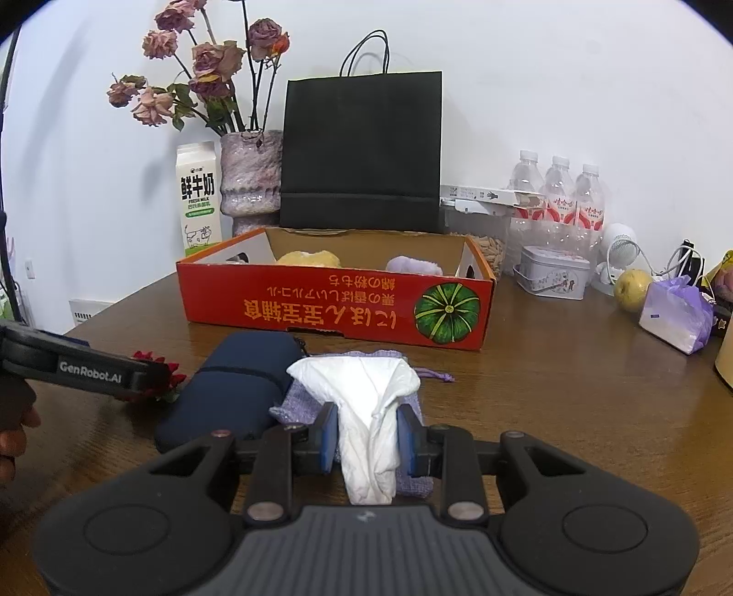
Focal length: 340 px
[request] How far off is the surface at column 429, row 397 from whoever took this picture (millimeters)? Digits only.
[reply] 252
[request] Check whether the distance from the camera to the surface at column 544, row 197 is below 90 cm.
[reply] Yep
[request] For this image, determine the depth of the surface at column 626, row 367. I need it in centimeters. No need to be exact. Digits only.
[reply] 29
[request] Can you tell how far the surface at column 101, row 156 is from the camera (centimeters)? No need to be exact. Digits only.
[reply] 65
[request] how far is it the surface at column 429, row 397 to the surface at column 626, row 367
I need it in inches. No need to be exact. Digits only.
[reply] 9
